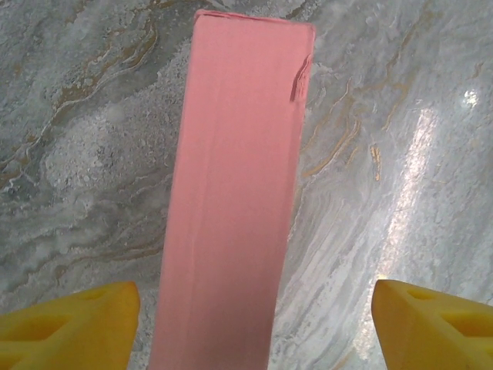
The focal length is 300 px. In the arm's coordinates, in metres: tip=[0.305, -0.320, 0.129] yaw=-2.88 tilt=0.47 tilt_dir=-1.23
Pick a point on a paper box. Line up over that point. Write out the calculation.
Paper box: at (235, 185)
Where the gripper would land: (255, 292)
Offset right in the image ≈ -0.006 m
Offset up in the image ≈ 0.036 m
Image right, in the arm's axes = (cos(yaw), sin(yaw)) = (cos(-2.88), sin(-2.88)) = (-0.966, -0.259)
Image up, in the arm's axes = (-sin(yaw), cos(yaw)) = (0.259, -0.966)
Move = offset right · image right + offset up · image up = -0.006 · (-0.966, -0.259) + 0.036 · (0.259, -0.966) = (0.015, -0.033) m
Goal = tip + move = (0.305, -0.320) + (0.015, -0.033) = (0.320, -0.353) m
Distance to move = √(0.015² + (-0.033)²) = 0.036 m
Already lined up (within 0.02 m)? 0.036 ≥ 0.02, so no
